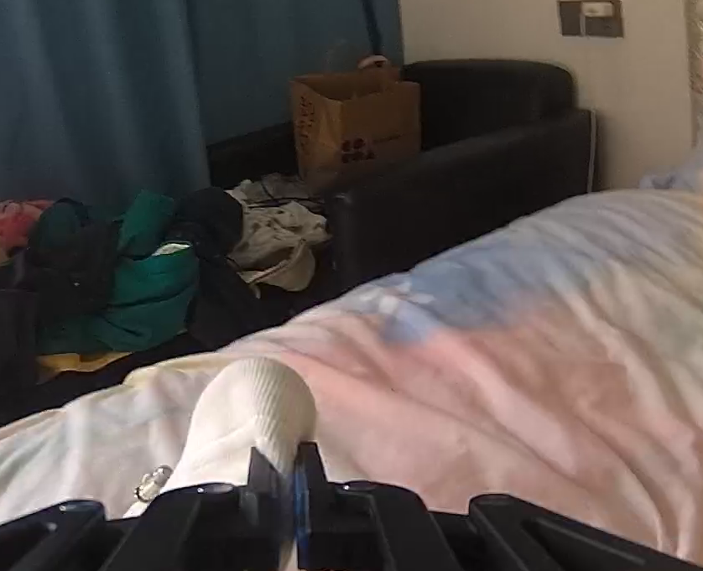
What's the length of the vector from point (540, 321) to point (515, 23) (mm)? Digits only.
1146
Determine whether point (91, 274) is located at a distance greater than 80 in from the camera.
No.
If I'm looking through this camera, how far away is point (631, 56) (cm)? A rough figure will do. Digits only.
118
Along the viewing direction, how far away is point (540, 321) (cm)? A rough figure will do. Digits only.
52
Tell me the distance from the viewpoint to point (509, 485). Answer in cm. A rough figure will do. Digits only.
35
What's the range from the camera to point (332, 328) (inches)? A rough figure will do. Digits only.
21
